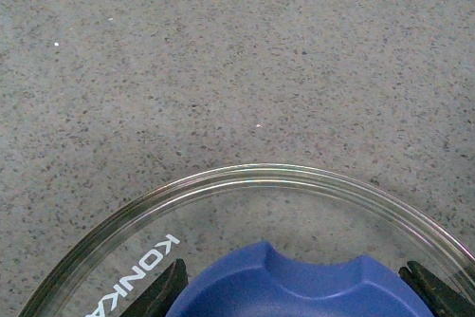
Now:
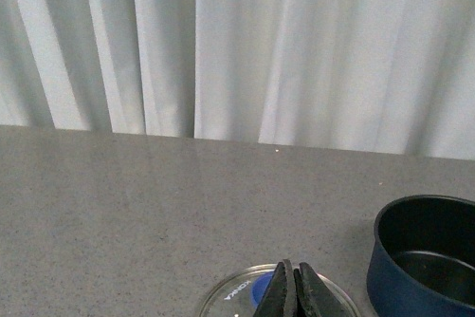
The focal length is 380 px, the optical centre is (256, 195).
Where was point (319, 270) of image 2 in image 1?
[453, 207]
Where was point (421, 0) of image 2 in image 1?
out of view
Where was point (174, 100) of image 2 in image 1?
out of view
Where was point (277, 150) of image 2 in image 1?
out of view
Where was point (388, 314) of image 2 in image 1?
out of view
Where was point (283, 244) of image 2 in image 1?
[355, 136]
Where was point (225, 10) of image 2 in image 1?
out of view
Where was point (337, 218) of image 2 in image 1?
[469, 64]
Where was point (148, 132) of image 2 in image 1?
out of view
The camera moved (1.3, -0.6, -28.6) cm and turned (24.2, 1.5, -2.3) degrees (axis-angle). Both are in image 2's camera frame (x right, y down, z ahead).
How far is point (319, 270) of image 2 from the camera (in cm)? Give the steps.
Match in image 1: (453, 207)
Lens distortion: small
With the camera's turn undone = (453, 207) rotated by (-24.2, -1.5, 2.3) degrees = (458, 388)
Parallax in x = 458 - 319 = 139 px
Pixels from centre = 458 - 256 = 202 px
Depth = (focal length × move right - pixels from centre × move ahead) / parallax = (380 × 1.3 - 202 × (-28.6)) / 139 = (494 - (-5777.2)) / 139 = 6271.2 / 139 = 45.1 cm
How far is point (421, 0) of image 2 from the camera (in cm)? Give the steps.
Match in image 1: out of view, so can't triangulate
Estimated depth ≈ 56.9 cm
